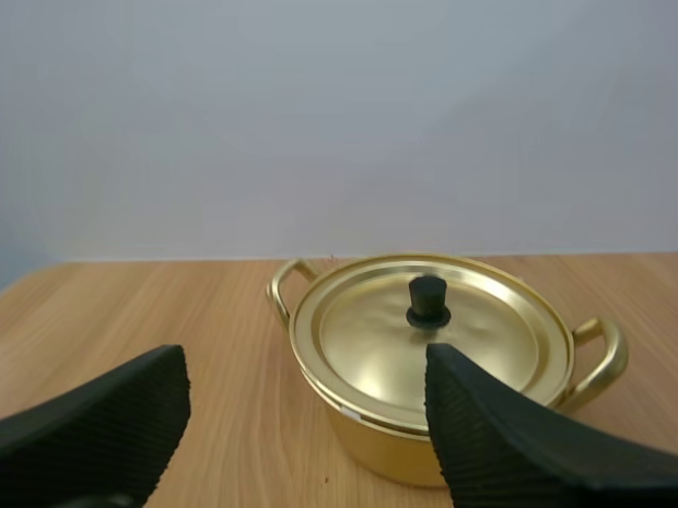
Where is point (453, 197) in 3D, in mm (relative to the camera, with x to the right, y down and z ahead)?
(122, -61, 452)

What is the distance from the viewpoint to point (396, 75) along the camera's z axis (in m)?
0.393

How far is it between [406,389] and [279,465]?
0.103 metres

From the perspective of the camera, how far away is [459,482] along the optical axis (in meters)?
0.087

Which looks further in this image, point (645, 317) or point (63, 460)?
point (645, 317)

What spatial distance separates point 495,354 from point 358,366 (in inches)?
3.09

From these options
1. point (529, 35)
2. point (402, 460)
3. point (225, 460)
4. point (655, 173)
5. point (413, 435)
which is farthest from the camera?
point (655, 173)

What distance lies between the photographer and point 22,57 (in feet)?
1.273

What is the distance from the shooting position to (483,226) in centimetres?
46.8

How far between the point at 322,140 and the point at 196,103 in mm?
124

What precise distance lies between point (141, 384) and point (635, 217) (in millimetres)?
527

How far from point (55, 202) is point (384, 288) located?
379 mm

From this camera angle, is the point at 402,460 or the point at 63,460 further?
the point at 402,460

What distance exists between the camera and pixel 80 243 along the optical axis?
0.484m

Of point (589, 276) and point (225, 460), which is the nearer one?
point (225, 460)

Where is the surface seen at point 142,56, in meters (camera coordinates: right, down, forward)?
(-0.177, -0.179, 0.386)

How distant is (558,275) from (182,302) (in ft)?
1.270

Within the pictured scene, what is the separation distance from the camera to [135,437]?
3.63 inches

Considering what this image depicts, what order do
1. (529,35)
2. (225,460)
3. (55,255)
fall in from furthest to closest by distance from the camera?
(55,255) > (529,35) > (225,460)

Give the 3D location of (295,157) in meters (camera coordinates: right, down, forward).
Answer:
(-0.043, -0.097, 0.433)

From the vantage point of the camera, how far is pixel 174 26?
1.227ft

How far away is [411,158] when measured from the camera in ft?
1.417

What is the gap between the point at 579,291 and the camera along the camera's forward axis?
16.38 inches
